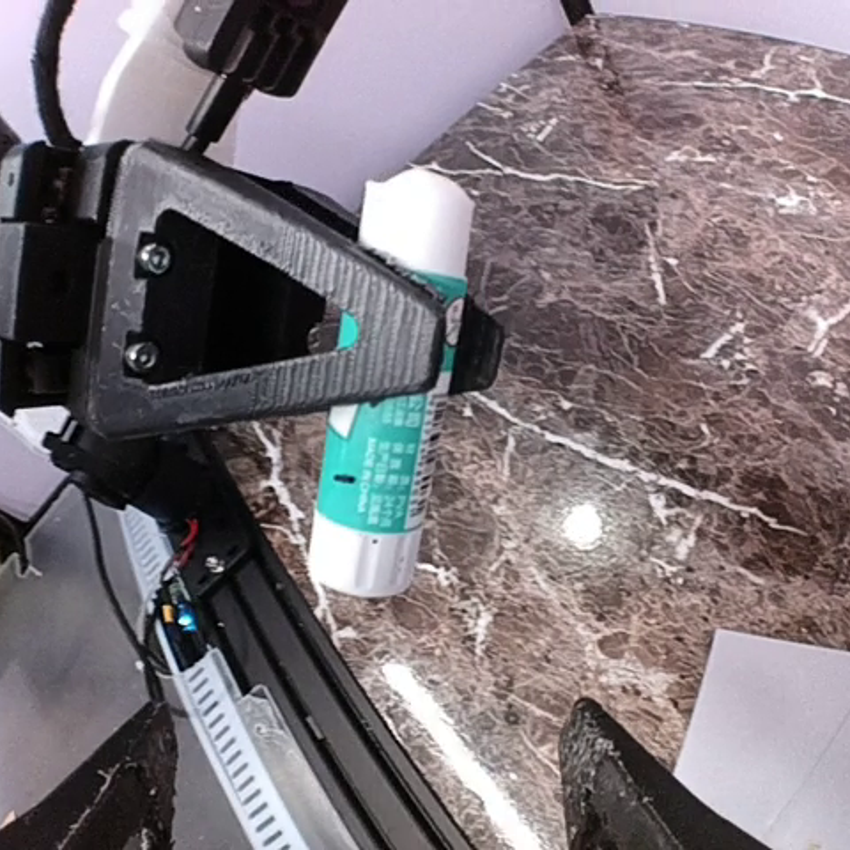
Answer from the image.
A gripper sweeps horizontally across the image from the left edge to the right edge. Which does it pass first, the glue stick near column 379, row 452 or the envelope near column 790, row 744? the glue stick
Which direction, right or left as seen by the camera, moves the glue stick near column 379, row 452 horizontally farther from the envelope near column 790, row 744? left
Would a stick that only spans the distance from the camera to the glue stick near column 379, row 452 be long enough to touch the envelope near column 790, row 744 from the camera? no
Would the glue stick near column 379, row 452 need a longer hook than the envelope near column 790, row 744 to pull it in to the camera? no
